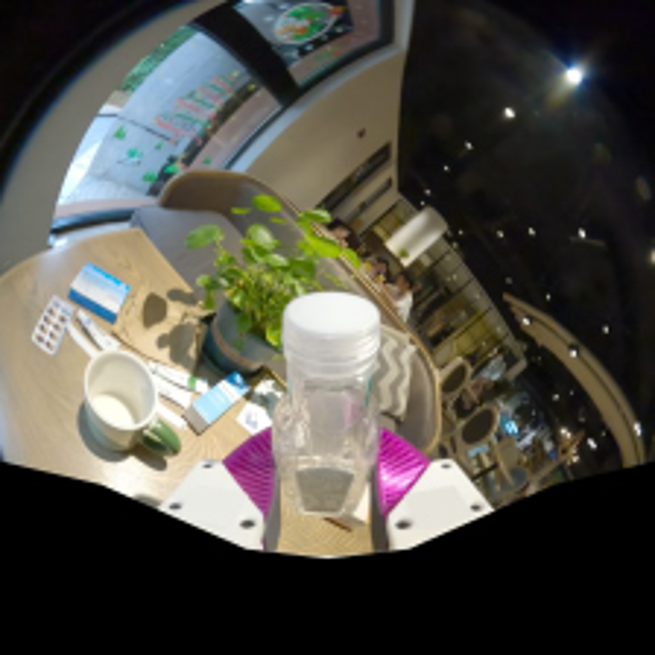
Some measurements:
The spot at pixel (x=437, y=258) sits 554.6 cm from the camera.
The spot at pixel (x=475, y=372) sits 588.8 cm from the camera.
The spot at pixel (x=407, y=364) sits 130.9 cm from the camera.
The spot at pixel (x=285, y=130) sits 125.2 cm from the camera.
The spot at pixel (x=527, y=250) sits 292.6 cm from the camera.
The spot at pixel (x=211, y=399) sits 31.9 cm from the camera.
